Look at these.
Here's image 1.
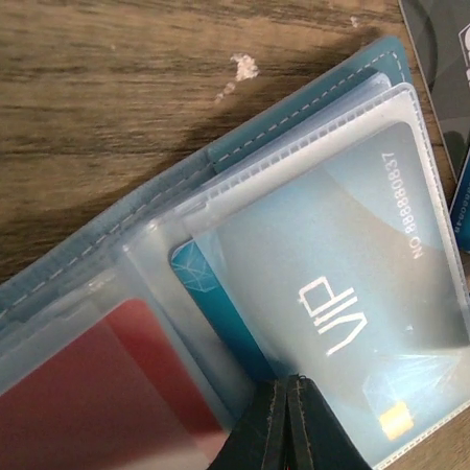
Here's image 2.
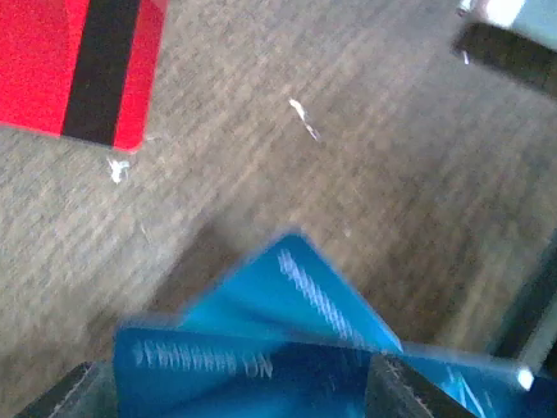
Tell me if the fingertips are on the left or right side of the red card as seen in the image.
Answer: right
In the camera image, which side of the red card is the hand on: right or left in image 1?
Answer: right
